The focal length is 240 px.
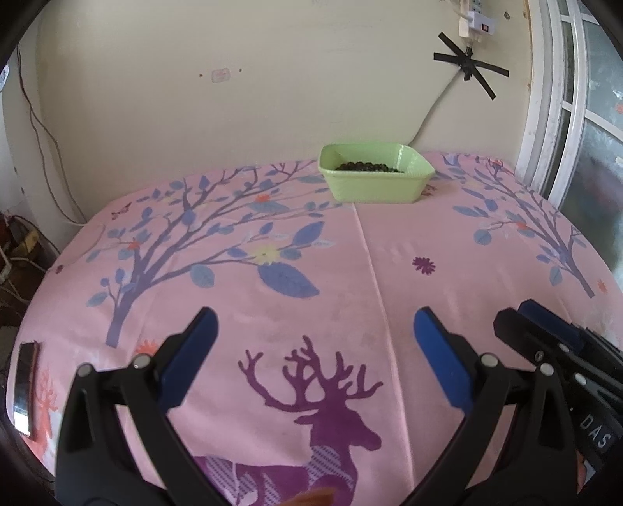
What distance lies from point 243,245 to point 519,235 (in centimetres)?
39.2

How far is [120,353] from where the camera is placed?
167 mm

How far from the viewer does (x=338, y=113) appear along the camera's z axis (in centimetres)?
41.0

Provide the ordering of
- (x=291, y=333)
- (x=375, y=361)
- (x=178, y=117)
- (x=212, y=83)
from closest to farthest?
(x=375, y=361), (x=291, y=333), (x=212, y=83), (x=178, y=117)

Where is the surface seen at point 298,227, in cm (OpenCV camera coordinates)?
(-2.0, -2.5, 30.5)

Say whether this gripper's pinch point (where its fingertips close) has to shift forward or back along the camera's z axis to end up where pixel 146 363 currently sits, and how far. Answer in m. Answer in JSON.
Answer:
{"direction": "back", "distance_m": 0.070}

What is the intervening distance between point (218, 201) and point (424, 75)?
46.7cm

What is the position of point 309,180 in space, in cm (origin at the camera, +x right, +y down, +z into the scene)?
(-0.8, -11.8, 41.9)

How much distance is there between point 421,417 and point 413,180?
0.926ft

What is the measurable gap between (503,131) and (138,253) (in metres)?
0.818

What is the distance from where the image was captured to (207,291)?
9.08 inches

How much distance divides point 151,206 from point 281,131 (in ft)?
0.992

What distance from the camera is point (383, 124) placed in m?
0.427

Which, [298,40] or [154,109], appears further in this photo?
[154,109]

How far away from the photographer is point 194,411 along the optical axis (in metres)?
0.137

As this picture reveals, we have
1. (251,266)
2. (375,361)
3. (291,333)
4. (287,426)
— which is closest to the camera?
(287,426)

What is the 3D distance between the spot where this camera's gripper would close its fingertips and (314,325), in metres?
0.074

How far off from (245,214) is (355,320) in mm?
224

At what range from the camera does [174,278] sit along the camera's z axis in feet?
0.807

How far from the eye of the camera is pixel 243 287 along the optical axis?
0.234 metres

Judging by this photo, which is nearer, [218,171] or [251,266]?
[251,266]

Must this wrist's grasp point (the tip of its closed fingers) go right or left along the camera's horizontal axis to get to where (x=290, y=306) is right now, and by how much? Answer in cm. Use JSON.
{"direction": "left", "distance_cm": 2.2}

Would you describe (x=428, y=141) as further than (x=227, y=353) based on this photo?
Yes

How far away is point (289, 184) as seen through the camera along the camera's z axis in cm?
41.0

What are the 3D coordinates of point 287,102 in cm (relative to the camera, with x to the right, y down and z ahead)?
(-4.9, -26.9, 38.9)

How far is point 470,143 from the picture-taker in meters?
0.449

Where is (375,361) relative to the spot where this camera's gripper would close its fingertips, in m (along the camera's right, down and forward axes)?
(0.048, 0.054, 0.037)
